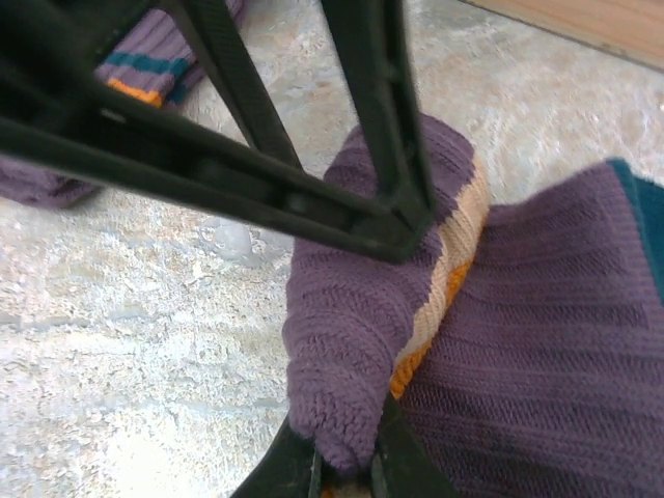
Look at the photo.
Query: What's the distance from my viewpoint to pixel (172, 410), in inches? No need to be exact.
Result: 5
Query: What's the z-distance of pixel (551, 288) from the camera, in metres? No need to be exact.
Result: 0.10
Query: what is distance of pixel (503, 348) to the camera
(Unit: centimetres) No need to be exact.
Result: 10
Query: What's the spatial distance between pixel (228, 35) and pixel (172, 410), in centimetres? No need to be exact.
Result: 10
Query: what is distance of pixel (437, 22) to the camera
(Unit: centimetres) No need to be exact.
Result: 18
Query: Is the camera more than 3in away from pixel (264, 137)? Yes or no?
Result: yes
